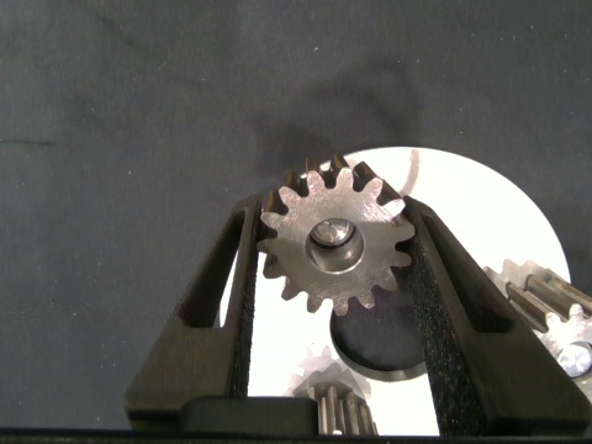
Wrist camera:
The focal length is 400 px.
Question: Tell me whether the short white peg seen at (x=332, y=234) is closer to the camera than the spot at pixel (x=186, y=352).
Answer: Nope

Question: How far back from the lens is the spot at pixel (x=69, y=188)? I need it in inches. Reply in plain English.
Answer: From where the picture was taken, the spot at pixel (x=69, y=188) is about 6.2 inches away.

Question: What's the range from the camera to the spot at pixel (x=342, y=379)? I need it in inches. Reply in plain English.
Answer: The distance between the camera and the spot at pixel (x=342, y=379) comes out to 6.5 inches.

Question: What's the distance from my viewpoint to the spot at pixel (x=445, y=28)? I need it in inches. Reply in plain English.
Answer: The spot at pixel (x=445, y=28) has a depth from the camera of 5.6 inches.

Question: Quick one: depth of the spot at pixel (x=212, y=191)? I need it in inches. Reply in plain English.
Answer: The spot at pixel (x=212, y=191) lies at roughly 6.1 inches from the camera.

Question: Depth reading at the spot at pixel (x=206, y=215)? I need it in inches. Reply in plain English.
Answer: From the lens, the spot at pixel (x=206, y=215) is about 6.2 inches away.

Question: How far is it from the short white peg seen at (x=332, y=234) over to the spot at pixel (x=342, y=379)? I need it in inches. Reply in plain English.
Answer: Going straight from the short white peg seen at (x=332, y=234) to the spot at pixel (x=342, y=379) covers 3.0 inches.

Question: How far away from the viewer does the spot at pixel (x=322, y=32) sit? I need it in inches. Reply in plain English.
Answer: From the viewpoint of this photo, the spot at pixel (x=322, y=32) is 5.6 inches away.

